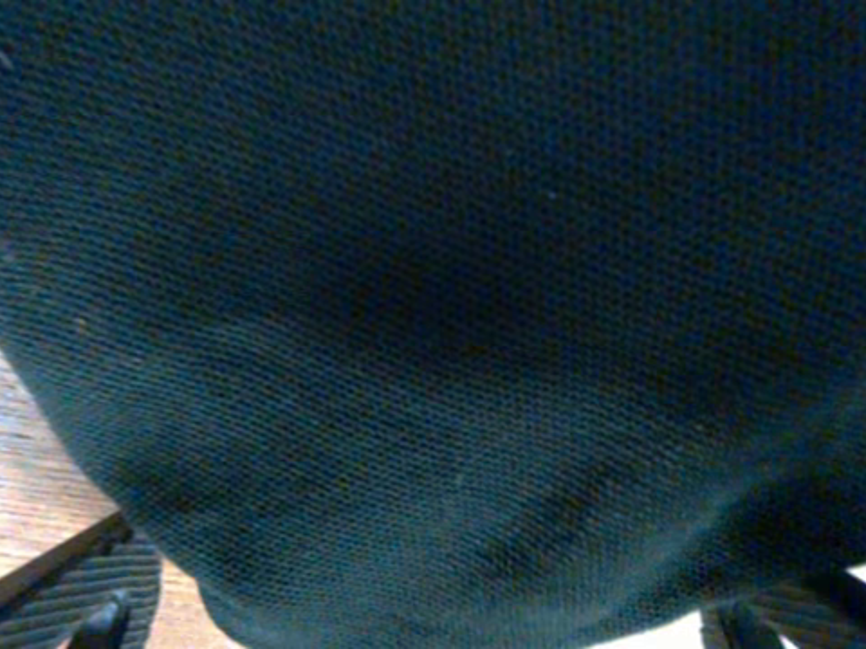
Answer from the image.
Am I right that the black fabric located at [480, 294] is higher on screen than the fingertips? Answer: yes
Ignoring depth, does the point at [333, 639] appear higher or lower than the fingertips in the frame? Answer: lower
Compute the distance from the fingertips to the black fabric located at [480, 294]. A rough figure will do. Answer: 2 in
